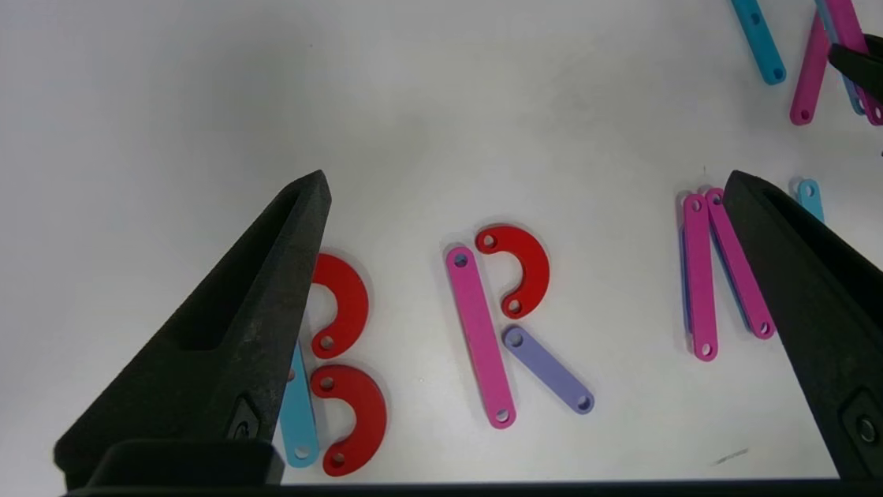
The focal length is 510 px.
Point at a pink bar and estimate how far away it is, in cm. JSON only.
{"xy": [462, 269], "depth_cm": 35.6}
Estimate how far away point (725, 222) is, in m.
0.41
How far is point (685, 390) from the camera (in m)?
0.40
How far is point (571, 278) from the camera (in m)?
0.39
